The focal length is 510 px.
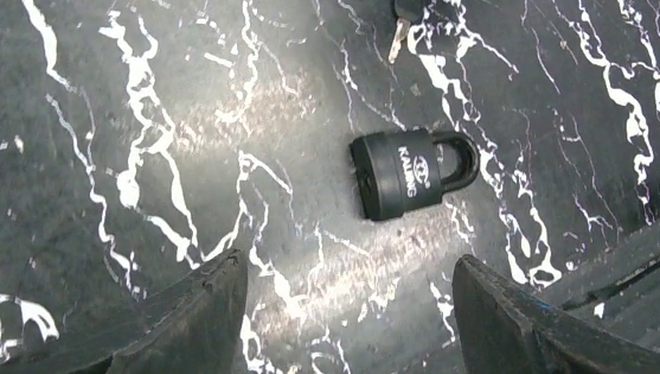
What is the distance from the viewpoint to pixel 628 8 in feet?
1.346

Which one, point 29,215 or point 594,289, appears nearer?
point 29,215

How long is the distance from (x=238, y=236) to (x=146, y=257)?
56 millimetres

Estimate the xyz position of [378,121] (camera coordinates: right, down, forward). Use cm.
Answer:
(3.4, -4.5, 35.3)

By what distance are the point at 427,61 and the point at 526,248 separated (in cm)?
15.7

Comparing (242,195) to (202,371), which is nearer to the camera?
(202,371)

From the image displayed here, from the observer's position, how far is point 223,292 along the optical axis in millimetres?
126

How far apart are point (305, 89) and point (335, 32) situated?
0.045m

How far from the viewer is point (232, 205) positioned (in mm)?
327

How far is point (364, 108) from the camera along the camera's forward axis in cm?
35.1

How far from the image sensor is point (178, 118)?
32.2 centimetres

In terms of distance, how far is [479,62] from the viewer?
0.374 m

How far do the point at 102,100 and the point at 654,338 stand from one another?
45.0cm

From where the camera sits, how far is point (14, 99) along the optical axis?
302 millimetres

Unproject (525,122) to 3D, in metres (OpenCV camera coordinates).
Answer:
(0.148, -0.048, 0.381)

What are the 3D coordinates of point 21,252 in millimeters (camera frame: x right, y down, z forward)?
(-175, 37, 298)

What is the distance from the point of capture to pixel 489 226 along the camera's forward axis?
1.212ft

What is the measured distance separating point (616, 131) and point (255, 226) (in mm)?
296

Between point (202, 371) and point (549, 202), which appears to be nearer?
point (202, 371)

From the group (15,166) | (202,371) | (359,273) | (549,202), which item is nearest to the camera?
(202,371)

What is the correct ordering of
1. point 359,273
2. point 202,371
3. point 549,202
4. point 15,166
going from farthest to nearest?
point 549,202 > point 359,273 > point 15,166 > point 202,371

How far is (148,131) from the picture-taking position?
1.042 ft

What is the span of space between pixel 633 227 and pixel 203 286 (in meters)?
0.398
